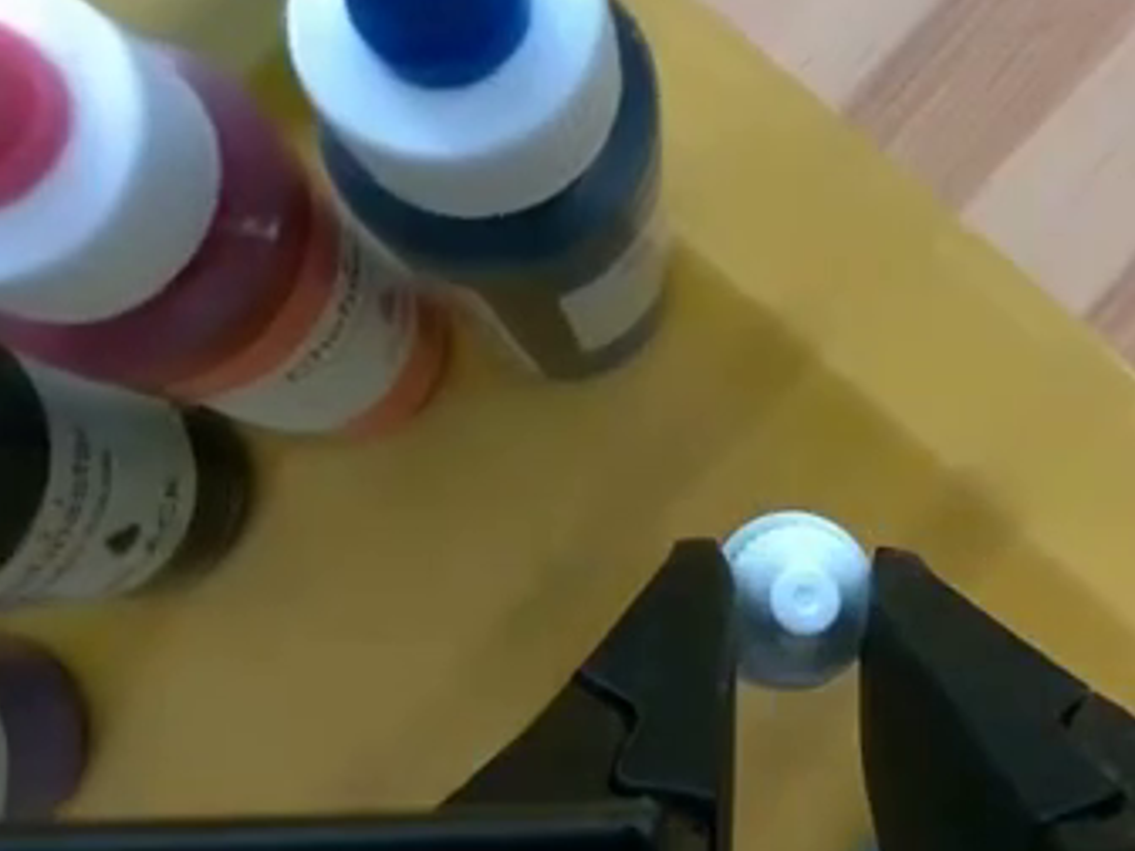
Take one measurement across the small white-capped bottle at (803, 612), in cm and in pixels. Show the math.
Physical size: about 1.7 cm
Opposite edges: (788, 510), (814, 687)
Apparent size = sqrt((814 - 788)^2 + (687 - 510)^2) = 179 px
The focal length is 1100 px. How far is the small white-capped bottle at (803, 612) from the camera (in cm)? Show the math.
Depth = focal length * physical size / apparent size = 1100 * 1.7 / 179 = 10.4 cm
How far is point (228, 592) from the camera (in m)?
0.18
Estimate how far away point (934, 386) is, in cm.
18.5
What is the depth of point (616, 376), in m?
0.18
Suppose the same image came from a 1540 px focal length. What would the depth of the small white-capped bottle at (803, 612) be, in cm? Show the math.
Depth = focal length * physical size / apparent size = 1540 * 1.7 / 179 = 14.6 cm
